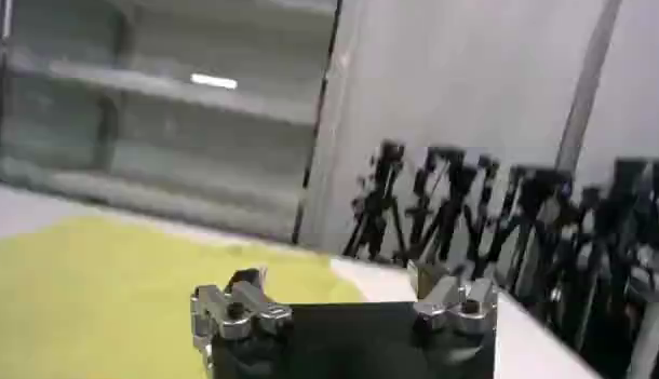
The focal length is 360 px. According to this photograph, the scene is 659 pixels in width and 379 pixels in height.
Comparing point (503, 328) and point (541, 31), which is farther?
point (541, 31)

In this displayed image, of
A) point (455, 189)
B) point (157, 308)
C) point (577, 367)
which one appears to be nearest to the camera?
point (157, 308)

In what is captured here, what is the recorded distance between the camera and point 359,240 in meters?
1.201

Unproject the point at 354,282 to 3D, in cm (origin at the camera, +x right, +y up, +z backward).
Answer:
(4.2, -15.5, -59.4)

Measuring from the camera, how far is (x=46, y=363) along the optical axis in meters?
0.277

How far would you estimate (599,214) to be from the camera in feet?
4.144

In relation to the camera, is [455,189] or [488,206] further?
[488,206]

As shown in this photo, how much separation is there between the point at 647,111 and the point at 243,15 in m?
1.753

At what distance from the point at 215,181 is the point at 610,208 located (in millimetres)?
1492

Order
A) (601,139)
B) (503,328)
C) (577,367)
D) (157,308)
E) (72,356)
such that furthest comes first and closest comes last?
(601,139) → (503,328) → (577,367) → (157,308) → (72,356)

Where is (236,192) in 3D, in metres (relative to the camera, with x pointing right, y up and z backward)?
(-0.386, -0.014, -1.484)

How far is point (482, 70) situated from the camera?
1.590 metres

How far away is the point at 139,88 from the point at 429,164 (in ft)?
3.202

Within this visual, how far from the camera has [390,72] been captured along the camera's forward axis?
1.603 metres

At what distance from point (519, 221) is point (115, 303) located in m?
1.278

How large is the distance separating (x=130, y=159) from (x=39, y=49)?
50.5 centimetres

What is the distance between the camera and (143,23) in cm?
150.4

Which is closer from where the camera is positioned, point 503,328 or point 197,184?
point 503,328

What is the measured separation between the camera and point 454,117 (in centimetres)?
162.0

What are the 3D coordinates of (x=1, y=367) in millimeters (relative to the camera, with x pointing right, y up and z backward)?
(-246, -133, -266)

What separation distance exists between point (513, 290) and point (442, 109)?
832mm

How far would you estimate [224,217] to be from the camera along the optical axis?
1131 millimetres

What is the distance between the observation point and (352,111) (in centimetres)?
161.5
